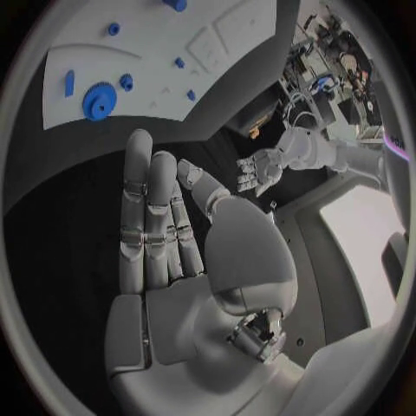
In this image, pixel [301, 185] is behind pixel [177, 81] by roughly seven feet.
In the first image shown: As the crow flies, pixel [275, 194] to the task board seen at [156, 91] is eleven feet.
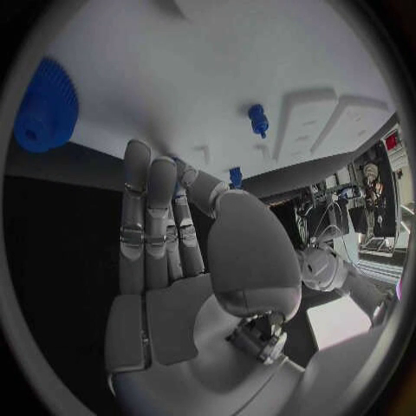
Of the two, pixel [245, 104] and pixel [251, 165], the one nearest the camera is pixel [245, 104].
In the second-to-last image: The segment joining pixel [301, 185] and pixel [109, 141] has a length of eleven feet.
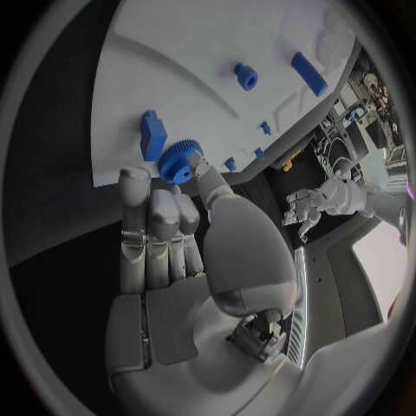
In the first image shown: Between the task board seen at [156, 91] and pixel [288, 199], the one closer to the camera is the task board seen at [156, 91].
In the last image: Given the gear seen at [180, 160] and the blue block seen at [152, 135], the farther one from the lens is the gear.
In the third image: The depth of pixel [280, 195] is eight feet.
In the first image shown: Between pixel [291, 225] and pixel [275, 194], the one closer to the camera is pixel [291, 225].
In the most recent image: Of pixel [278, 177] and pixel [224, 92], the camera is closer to pixel [224, 92].
